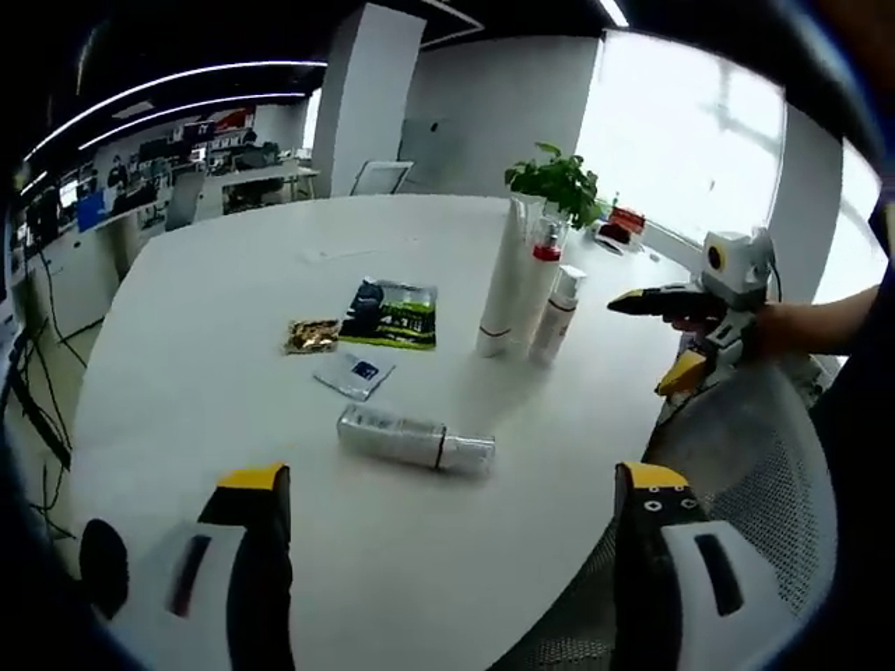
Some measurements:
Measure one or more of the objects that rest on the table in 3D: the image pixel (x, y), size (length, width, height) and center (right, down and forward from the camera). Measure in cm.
clear plastic bottle: [367, 429]; [12.3, 2.8, 3.1]; [-2.6, 8.8, 21.9] cm

